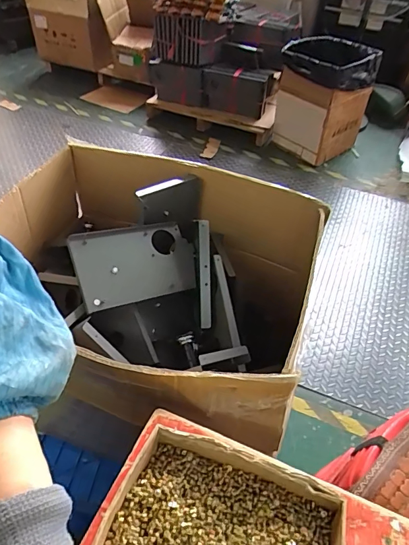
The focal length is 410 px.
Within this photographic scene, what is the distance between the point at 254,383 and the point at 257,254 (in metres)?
0.456

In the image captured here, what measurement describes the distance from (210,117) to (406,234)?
1.473 m

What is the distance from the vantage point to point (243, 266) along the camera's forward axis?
962mm

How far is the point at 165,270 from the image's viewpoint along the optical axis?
808 millimetres

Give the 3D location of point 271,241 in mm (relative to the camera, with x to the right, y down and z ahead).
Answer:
(146, -68, 894)

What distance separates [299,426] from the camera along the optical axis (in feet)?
4.210

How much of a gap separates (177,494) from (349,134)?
2.703m

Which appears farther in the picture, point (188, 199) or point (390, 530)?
point (188, 199)

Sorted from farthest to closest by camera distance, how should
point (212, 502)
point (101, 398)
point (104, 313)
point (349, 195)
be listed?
point (349, 195), point (104, 313), point (101, 398), point (212, 502)

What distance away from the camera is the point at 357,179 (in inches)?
93.22

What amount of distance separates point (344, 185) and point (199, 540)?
2.193 m

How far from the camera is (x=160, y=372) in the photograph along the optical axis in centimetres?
50.7

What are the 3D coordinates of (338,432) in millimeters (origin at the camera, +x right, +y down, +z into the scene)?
(408, 489, 1258)

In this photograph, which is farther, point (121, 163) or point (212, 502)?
point (121, 163)

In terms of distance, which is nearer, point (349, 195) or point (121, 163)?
point (121, 163)

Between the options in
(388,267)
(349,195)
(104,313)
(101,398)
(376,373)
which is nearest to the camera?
(101,398)

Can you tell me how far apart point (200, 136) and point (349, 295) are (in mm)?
1571

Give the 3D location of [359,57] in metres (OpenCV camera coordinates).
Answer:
(0.835, -1.154, 2.213)

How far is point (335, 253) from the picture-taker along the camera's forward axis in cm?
185.9

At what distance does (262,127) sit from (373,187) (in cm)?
85.5

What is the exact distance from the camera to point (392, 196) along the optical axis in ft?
7.480

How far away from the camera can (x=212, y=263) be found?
0.801m

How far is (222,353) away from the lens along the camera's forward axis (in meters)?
0.654
